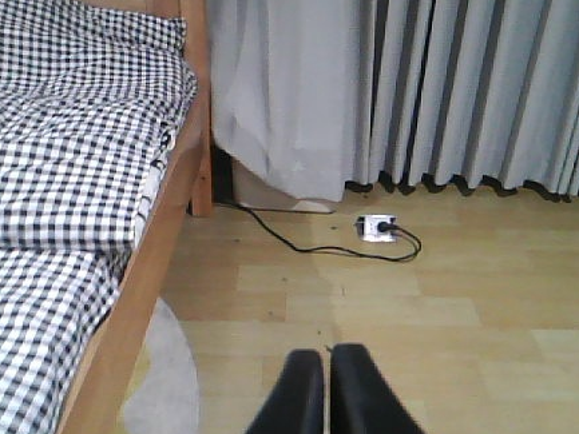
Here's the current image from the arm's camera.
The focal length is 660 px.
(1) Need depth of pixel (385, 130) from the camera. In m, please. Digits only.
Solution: 2.14
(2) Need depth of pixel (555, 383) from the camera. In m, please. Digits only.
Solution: 1.45
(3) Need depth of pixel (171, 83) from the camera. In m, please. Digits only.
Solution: 1.54
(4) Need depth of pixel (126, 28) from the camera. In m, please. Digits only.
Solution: 1.73
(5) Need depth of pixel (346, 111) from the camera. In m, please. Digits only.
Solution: 1.98
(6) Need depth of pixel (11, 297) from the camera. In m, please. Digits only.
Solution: 0.86
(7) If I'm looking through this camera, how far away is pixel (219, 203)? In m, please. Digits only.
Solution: 2.14
